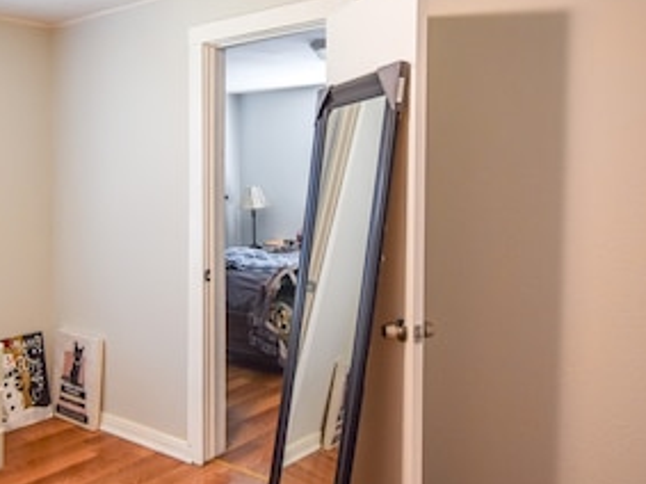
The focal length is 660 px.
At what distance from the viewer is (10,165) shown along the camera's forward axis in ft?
11.4

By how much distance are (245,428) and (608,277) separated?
2.16 meters

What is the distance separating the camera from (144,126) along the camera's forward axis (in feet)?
10.7

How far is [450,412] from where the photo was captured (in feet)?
8.31

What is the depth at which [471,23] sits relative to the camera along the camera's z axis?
2.37 meters

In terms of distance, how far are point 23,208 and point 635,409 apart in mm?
3022

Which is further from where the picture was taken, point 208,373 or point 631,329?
point 208,373

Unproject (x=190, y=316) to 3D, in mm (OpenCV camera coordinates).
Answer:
(-667, 361, 3208)

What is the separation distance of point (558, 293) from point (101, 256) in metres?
2.30

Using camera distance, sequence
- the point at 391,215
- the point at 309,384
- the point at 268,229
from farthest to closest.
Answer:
the point at 268,229 > the point at 309,384 > the point at 391,215

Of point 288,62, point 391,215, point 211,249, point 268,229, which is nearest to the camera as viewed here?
point 391,215

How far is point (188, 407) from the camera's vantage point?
3.27m

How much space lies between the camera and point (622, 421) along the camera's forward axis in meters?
2.28

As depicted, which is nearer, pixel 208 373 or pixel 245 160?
pixel 208 373

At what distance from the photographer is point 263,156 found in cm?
734

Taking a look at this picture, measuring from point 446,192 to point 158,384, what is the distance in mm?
1815

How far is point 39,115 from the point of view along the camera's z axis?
3.59m

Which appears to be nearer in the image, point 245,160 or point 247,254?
point 247,254

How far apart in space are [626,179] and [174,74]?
198cm

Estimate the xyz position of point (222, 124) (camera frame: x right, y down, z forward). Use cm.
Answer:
(-50, -57, 315)

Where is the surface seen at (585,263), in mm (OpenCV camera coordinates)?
(785, 57, 2284)

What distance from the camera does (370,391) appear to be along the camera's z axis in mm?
2325

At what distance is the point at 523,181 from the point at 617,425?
794 mm
